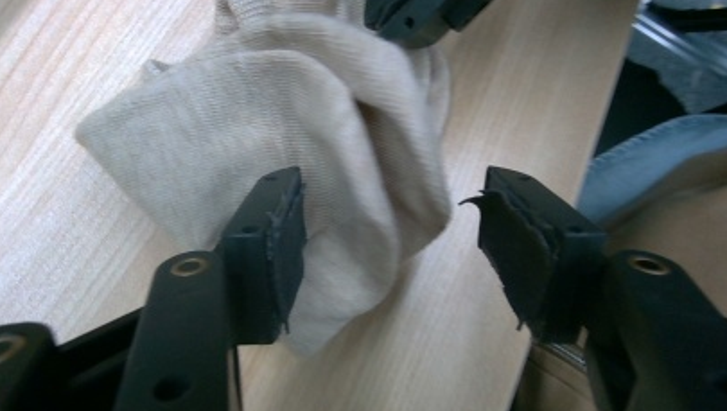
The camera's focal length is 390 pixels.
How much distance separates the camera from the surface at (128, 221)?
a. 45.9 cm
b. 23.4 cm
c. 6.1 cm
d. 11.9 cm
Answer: d
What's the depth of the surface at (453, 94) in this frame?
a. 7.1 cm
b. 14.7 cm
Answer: b
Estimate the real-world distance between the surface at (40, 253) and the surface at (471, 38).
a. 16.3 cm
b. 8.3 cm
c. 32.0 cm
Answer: a
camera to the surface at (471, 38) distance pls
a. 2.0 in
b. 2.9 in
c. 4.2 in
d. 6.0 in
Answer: d
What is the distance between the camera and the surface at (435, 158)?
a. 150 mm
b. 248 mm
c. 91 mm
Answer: c
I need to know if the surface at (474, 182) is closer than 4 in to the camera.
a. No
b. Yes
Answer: a
